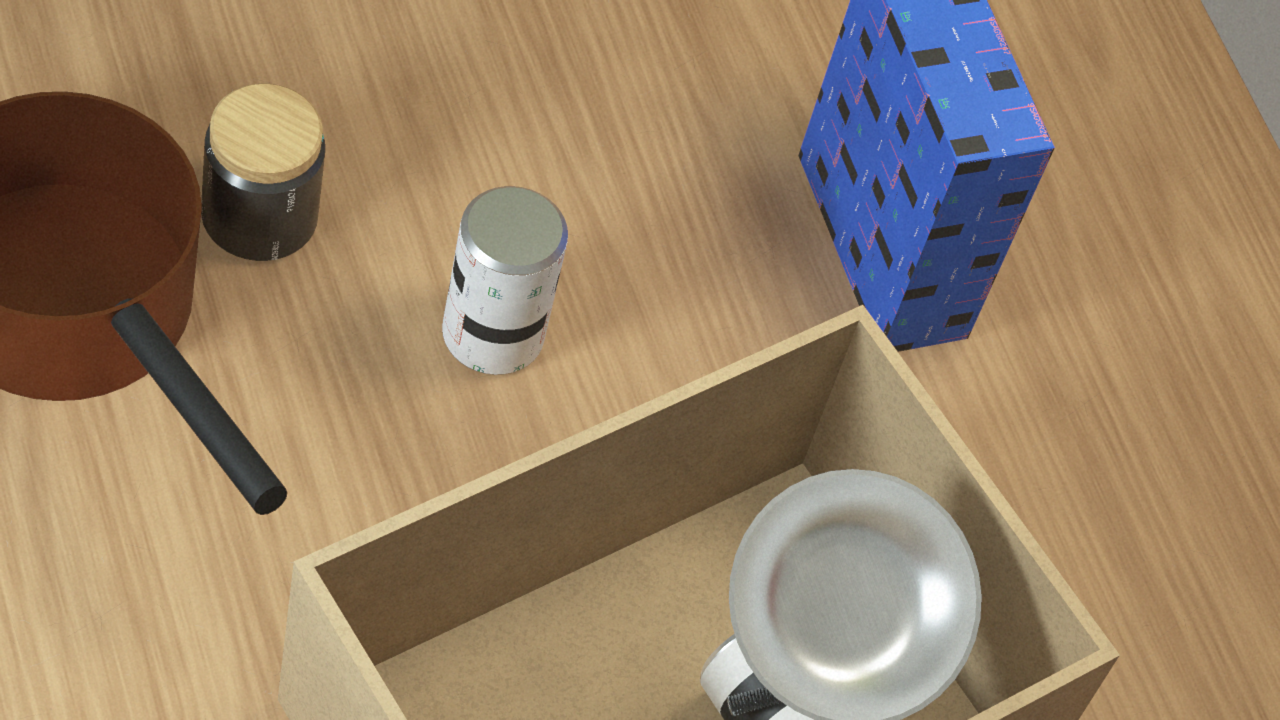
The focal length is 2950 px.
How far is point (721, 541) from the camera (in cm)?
183.4
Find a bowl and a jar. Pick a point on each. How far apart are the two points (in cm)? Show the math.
Bowl: at (855, 597), depth: about 168.5 cm
Jar: at (262, 172), depth: about 181.5 cm
Difference in the image plane: about 43.6 cm
Depth difference = 181.5 - 168.5 = 13.0 cm
Straight-line distance = sqrt(difference in the image plane^2 + depth difference^2) = sqrt(43.6^2 + 13.0^2) = 45.5 cm
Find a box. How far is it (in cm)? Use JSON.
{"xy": [923, 161], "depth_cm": 180.4}
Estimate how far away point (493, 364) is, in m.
1.863
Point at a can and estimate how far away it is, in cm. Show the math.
Location: (504, 279)
Edges: (452, 268), (555, 292)
Size in the image = sqrt((555 - 452)^2 + (292 - 268)^2) = 106 px
True size: about 6.5 cm
Distance from the camera = focal length * true size / size in the image = 2950 * 6.5 / 106 = 180.9 cm
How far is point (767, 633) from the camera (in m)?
1.668
